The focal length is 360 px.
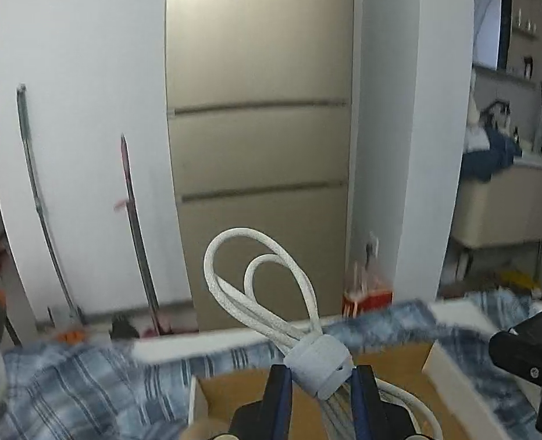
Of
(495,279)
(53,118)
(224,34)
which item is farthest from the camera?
(495,279)

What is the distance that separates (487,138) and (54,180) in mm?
1786

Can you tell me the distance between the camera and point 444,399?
285 millimetres

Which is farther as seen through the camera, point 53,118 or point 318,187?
point 53,118

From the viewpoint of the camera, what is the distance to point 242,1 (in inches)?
33.10

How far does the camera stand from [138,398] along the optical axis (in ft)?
1.017

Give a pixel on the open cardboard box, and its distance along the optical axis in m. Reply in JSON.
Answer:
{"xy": [455, 403], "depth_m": 0.268}

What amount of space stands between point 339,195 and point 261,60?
1.551 ft

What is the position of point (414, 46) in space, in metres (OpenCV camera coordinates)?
(0.459, -0.616, 1.055)

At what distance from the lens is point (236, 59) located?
0.899 metres

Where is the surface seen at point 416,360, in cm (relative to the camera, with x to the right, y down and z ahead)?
(14.6, 14.0, 31.9)

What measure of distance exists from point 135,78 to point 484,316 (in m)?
1.420

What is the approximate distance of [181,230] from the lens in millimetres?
1041

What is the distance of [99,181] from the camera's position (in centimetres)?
141.3

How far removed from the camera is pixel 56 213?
4.636ft

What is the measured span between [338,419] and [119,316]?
69.79 inches

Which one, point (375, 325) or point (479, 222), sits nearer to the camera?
point (375, 325)

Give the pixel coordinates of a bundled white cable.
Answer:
(263, 292)

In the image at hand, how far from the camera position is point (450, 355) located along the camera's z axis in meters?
0.340
